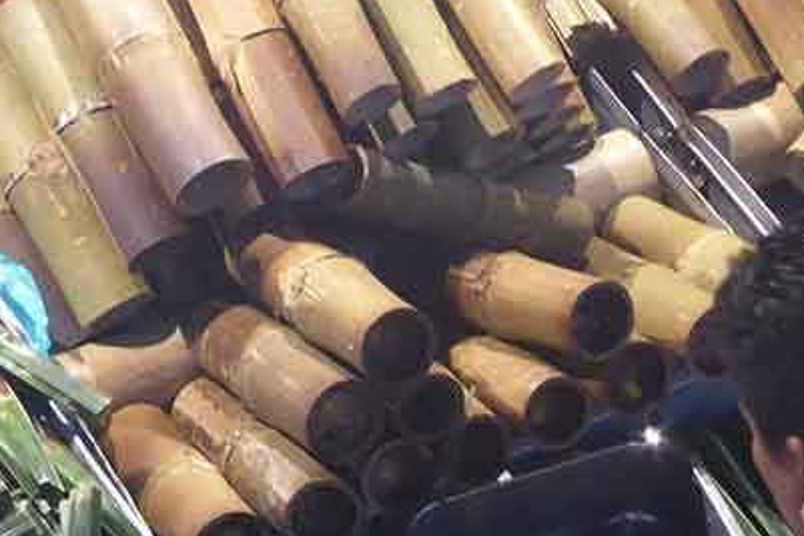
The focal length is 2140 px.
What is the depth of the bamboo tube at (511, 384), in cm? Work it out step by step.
Edges: (458, 340), (578, 433)
Real size ≈ 25.8 cm
Size in the image = √((578 − 458)² + (433 − 340)²) = 152 px
Depth = focal length × real size ÷ size in the image = 2140 × 25.8 ÷ 152 = 363.2 cm
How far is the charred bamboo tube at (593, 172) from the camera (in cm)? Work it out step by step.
Edges: (537, 190), (633, 133)
Real size ≈ 21.1 cm
Size in the image = √((633 − 537)² + (190 − 133)²) = 112 px
Depth = focal length × real size ÷ size in the image = 2140 × 21.1 ÷ 112 = 403.2 cm
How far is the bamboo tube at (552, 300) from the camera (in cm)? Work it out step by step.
Edges: (446, 278), (634, 332)
Real size ≈ 33.9 cm
Size in the image = √((634 − 446)² + (332 − 278)²) = 196 px
Depth = focal length × real size ÷ size in the image = 2140 × 33.9 ÷ 196 = 370.1 cm
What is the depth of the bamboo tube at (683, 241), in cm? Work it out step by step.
Edges: (608, 210), (732, 265)
Real size ≈ 24.7 cm
Size in the image = √((732 − 608)² + (265 − 210)²) = 136 px
Depth = focal length × real size ÷ size in the image = 2140 × 24.7 ÷ 136 = 388.7 cm
